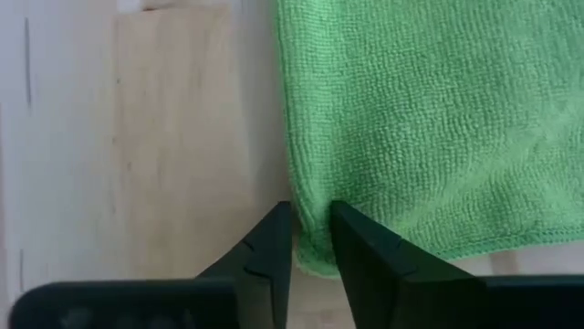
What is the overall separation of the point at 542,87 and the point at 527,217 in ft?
0.168

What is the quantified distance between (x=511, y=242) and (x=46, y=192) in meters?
0.172

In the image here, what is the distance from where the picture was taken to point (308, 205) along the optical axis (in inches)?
4.12

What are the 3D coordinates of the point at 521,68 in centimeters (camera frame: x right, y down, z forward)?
(9.0, -3.7, 11.5)

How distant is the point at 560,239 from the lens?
0.113m

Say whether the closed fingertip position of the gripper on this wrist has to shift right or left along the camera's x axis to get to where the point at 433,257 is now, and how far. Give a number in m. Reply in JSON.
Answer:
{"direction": "right", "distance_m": 0.022}

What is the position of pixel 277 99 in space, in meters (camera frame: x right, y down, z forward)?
(-0.005, -0.024, 0.108)

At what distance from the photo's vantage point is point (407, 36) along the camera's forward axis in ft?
0.381

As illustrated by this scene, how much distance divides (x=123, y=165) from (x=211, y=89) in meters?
0.041

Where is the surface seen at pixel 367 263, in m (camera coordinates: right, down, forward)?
(0.019, 0.025, 0.074)

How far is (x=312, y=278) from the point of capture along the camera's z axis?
10.6 cm

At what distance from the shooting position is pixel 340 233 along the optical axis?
0.308 feet

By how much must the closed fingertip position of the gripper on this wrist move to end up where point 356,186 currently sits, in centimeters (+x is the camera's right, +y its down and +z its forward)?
(1.4, -1.0, 0.1)

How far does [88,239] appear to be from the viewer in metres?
0.103

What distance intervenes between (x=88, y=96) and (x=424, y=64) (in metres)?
0.126

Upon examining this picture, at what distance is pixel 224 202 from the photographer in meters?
0.105

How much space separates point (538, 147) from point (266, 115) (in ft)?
0.353

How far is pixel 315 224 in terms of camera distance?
0.104 m

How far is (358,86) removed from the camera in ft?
0.377

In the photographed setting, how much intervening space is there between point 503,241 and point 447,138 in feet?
0.151

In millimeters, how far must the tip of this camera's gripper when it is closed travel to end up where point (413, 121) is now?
50

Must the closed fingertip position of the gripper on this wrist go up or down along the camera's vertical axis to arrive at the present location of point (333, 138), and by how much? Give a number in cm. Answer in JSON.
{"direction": "up", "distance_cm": 2.8}
